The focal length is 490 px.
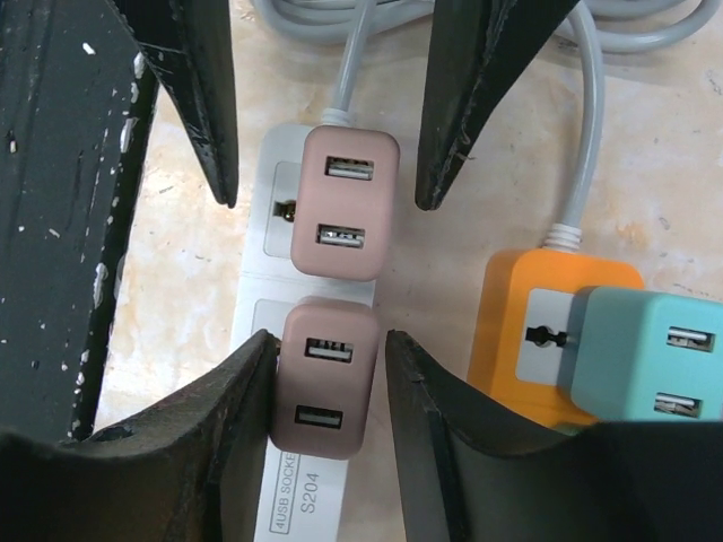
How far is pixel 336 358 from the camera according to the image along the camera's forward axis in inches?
5.05

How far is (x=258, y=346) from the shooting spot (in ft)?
0.416

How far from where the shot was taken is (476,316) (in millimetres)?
206

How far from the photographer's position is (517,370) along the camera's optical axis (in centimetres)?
17.5

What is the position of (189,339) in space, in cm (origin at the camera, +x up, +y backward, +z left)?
(-2.9, -20.2, 7.2)

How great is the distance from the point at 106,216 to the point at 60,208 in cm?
1.9

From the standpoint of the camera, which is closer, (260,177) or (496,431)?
(496,431)

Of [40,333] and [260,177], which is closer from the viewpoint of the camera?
[260,177]

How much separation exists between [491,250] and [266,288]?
96mm

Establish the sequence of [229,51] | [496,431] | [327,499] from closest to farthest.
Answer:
[496,431], [229,51], [327,499]

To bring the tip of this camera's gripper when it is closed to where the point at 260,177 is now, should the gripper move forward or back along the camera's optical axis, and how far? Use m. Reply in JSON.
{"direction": "forward", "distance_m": 0.025}

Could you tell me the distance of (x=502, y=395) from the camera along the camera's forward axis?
17.5 cm

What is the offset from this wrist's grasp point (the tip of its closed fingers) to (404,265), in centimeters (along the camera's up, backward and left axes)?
(2.4, -5.6, -2.7)

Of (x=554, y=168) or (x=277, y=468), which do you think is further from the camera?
(x=554, y=168)

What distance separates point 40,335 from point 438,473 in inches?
7.61

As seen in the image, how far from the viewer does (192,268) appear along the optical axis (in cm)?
20.2

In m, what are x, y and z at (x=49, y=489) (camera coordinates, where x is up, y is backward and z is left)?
(-0.017, -0.037, 0.024)

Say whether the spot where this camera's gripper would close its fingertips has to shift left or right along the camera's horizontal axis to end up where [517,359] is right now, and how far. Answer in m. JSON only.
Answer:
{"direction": "right", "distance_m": 0.064}

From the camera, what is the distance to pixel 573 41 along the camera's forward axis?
0.203 metres

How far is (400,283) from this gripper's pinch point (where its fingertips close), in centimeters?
6.4

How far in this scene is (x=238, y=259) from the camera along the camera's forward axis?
20.3 centimetres

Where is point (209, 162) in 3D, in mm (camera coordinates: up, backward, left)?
(27, -121, 38)

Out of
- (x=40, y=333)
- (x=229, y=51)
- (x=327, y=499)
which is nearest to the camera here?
(x=229, y=51)

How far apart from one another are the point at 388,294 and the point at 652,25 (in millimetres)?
158

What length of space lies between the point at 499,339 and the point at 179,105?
0.129m

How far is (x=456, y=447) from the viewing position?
0.065m

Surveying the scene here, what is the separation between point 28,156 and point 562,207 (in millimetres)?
224
